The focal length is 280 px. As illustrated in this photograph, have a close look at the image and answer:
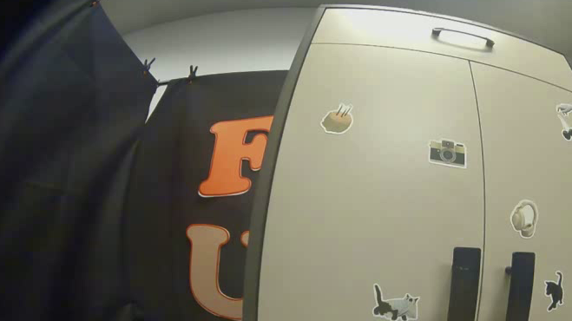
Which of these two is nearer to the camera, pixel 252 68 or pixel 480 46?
pixel 480 46

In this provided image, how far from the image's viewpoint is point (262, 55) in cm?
106.9

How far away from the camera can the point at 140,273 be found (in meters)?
0.721

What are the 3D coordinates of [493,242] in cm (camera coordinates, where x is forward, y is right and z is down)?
(22.8, 22.5, 9.4)

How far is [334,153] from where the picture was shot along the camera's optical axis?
317mm

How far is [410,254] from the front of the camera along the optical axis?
0.811ft

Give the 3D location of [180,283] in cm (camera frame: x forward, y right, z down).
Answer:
(74.0, -35.0, 39.3)

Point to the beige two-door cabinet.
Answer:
(366, 252)

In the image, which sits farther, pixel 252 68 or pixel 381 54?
pixel 252 68

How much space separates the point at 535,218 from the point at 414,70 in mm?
284

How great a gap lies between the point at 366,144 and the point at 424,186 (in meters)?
0.087

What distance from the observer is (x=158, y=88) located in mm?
1061

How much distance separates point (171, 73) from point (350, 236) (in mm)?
1140

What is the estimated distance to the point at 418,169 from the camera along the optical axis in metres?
0.286

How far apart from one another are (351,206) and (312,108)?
0.498 feet

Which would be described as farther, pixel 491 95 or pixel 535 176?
pixel 491 95

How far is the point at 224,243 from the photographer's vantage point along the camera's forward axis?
2.509 feet

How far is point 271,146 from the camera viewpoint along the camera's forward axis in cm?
33.9
